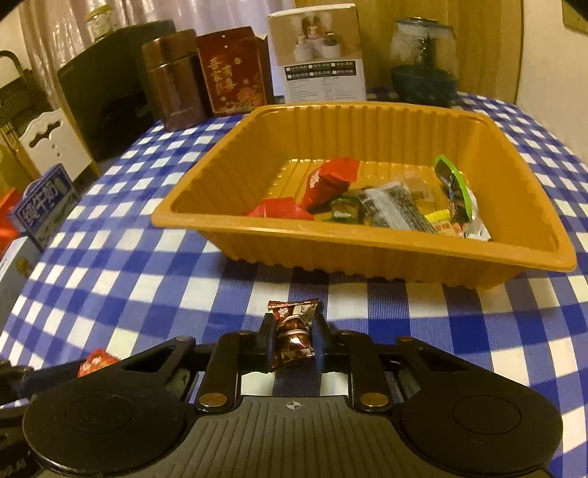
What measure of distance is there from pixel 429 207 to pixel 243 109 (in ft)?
1.247

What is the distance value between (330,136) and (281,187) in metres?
0.082

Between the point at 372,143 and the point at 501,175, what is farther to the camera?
the point at 372,143

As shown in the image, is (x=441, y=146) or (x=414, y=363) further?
(x=441, y=146)

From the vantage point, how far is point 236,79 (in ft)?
1.320

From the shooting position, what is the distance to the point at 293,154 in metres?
0.311

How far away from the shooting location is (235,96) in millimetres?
429

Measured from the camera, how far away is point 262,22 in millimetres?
951

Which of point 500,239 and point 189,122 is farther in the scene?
point 189,122

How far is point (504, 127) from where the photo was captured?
1.094ft

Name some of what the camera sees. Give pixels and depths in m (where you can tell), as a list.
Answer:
- red packet (329, 180): 0.215 m
- brown wrapped candy (293, 333): 0.123 m
- orange tray (386, 257): 0.155 m
- milk carton (46, 204)

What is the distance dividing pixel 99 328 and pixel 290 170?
25.3 cm

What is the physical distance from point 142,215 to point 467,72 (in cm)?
66.3

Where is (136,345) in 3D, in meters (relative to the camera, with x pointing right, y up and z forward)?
(-0.118, -0.067, 0.174)

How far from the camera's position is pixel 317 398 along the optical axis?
0.194 ft

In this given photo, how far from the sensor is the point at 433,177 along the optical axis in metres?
0.257

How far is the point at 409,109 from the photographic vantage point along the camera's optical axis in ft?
0.791

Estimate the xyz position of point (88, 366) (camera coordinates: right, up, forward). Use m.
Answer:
(-0.121, -0.065, 0.118)
